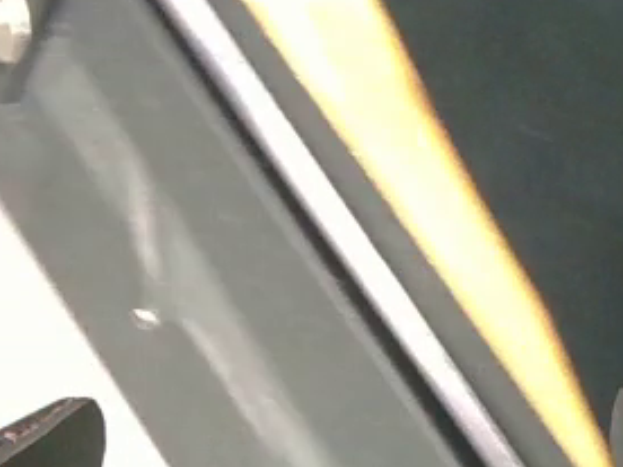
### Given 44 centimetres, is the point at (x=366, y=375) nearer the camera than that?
Yep.

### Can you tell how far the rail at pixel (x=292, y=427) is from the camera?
26 centimetres.

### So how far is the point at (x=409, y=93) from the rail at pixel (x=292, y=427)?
11 centimetres.

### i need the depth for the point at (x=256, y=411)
27 centimetres.

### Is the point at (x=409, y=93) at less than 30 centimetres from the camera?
Yep.

